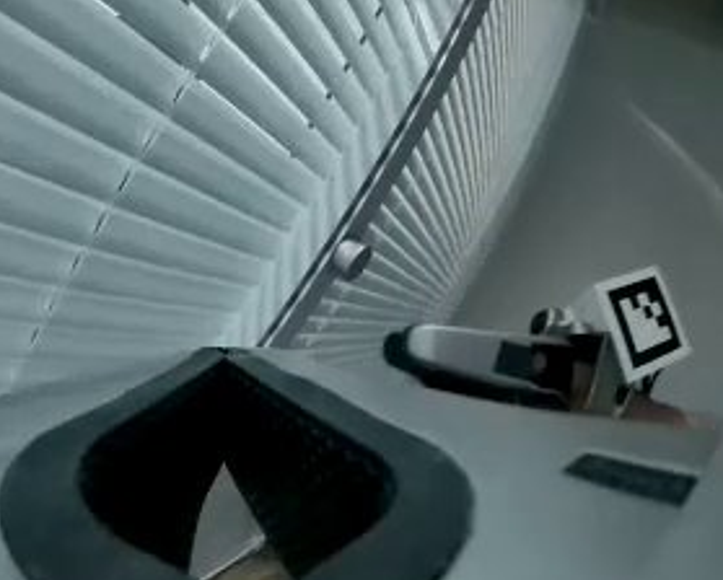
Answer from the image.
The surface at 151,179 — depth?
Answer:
15 centimeters
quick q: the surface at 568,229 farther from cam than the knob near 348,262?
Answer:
yes
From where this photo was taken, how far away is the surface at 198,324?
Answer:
26 centimeters
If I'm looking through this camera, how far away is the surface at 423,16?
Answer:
26 centimeters
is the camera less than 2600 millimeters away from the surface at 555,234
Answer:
yes
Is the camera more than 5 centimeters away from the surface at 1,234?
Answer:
yes
